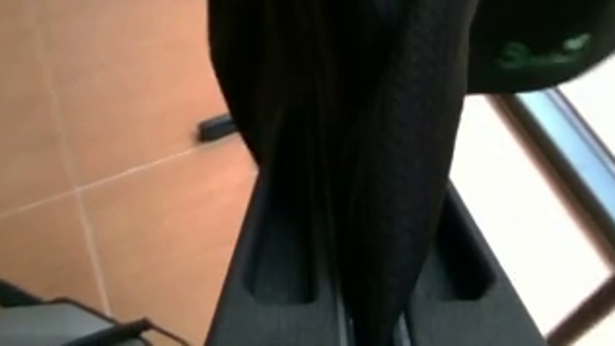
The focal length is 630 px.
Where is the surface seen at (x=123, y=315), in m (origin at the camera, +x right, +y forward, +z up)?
(-0.334, 1.147, -0.258)

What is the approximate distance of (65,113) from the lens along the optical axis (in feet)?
4.473

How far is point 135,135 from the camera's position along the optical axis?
4.389 feet

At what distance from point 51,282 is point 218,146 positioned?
0.419m

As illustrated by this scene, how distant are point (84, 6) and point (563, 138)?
115.7 cm

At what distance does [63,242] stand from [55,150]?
0.215 m

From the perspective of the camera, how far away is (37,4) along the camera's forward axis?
1519 millimetres

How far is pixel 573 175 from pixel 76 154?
1032 millimetres

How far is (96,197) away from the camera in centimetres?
126.4

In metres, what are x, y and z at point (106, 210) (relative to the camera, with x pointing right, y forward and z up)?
(-0.402, 1.250, -0.075)

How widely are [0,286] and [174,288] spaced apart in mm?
313

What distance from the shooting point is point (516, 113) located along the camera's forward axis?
140.7 cm

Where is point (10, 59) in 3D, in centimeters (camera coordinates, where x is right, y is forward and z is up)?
(-69.4, 143.3, 26.5)

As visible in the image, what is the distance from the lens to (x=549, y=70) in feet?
2.148

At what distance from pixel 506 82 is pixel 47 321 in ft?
2.313

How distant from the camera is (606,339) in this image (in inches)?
46.36

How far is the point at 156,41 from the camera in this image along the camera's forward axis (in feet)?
4.818

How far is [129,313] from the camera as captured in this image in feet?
3.768
